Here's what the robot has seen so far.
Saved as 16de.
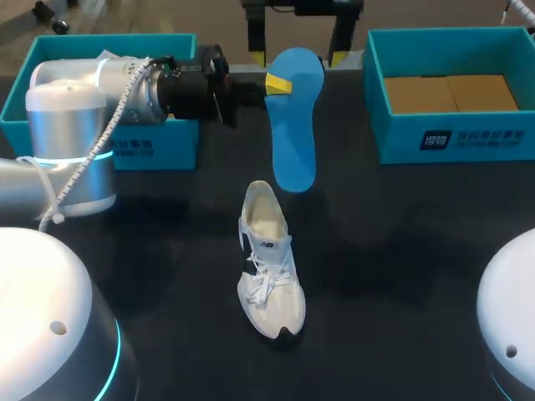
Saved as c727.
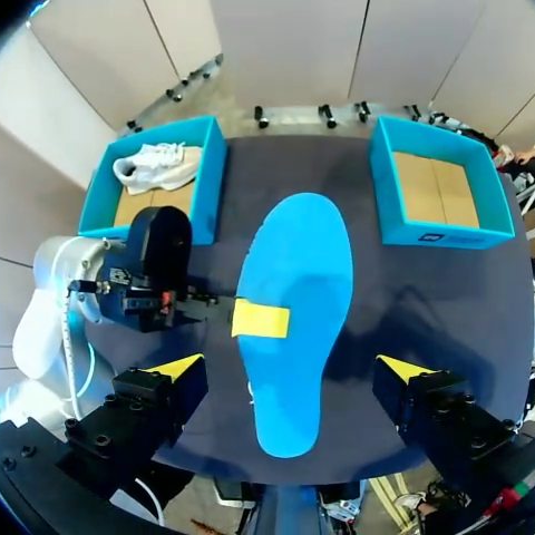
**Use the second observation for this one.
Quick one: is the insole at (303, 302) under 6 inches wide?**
Yes

